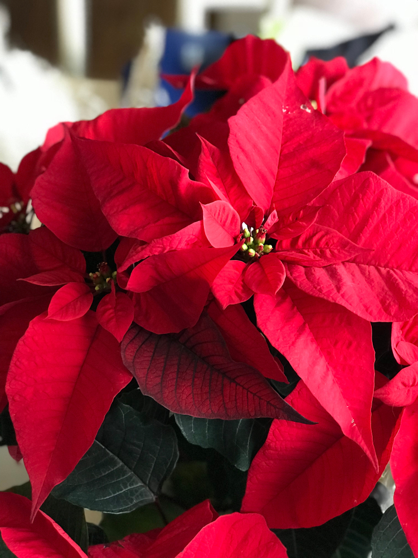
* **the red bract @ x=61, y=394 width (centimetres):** 5.7
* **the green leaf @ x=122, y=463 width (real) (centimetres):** 7.4
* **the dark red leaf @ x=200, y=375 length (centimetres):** 10.6
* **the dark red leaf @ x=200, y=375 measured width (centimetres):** 4.9
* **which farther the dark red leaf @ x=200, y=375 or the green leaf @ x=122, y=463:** green leaf
